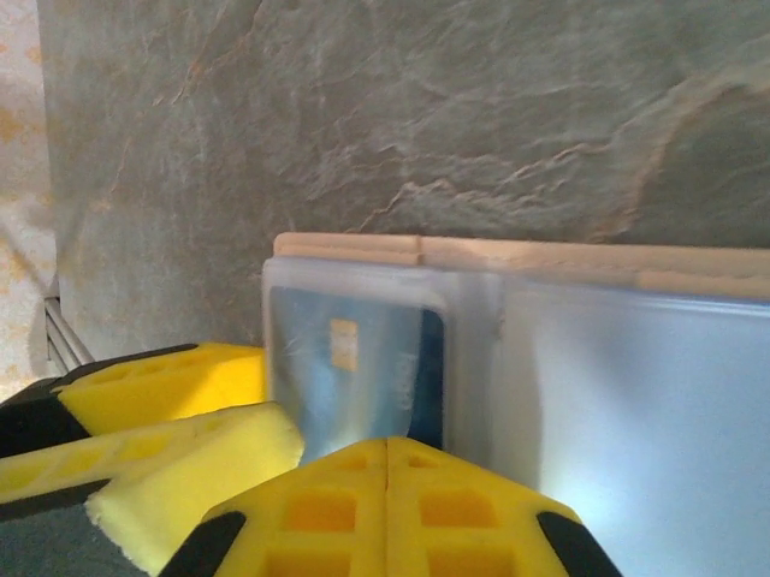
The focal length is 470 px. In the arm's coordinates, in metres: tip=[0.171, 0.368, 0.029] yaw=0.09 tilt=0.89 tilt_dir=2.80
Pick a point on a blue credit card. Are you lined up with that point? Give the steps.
Blue credit card: at (356, 363)
Where the gripper would land, going straight down: (437, 441)
Error right in the picture ≈ -0.016 m
Error up in the picture ≈ 0.016 m
Picture right, in the arm's axes = (cos(yaw), sin(yaw)) = (cos(0.09), sin(0.09)) = (0.996, 0.090)
Picture up, in the arm's axes = (-sin(yaw), cos(yaw)) = (-0.090, 0.996)
Move = error right × picture right + error up × picture up = -0.016 × (0.996, 0.090) + 0.016 × (-0.090, 0.996) = (-0.017, 0.014) m
Target = tip + move = (0.171, 0.368) + (-0.017, 0.014) = (0.154, 0.382) m
Length of the move = √((-0.017)² + 0.014²) = 0.022 m
Lined up (within 0.02 m)? 0.022 ≥ 0.02, so no
